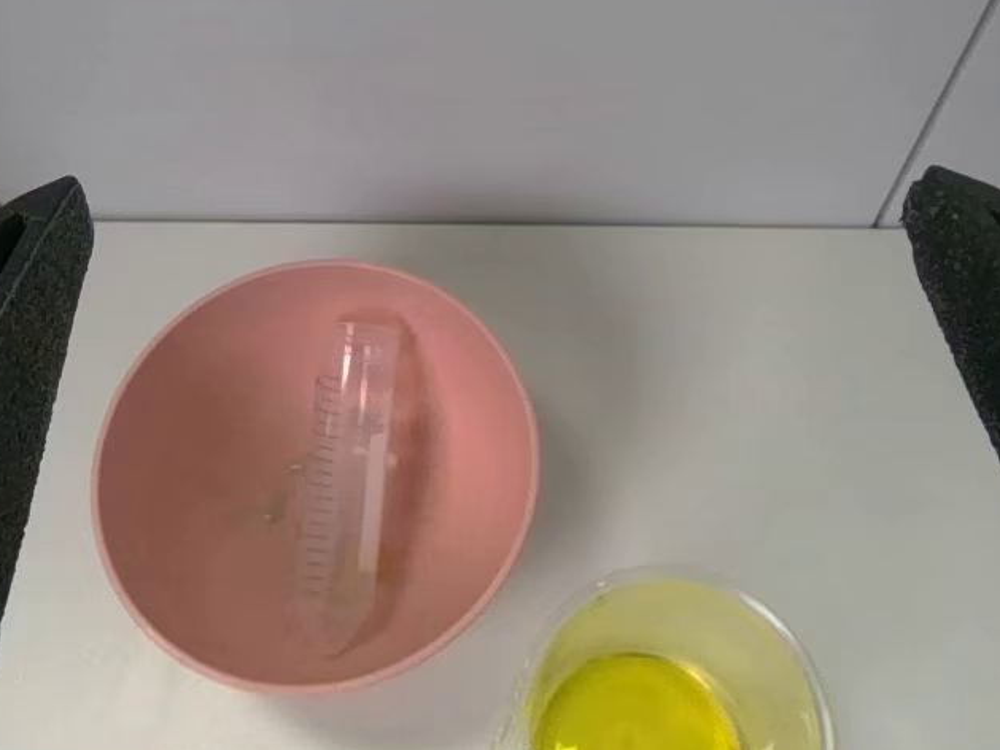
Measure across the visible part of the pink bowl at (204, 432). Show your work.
True size ≈ 14.8 cm
Edge pixels: (94, 475), (536, 475)
Size in the image = 536 − 94 = 442 px
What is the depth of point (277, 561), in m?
0.391
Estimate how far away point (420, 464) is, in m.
0.401
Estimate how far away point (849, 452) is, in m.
0.403
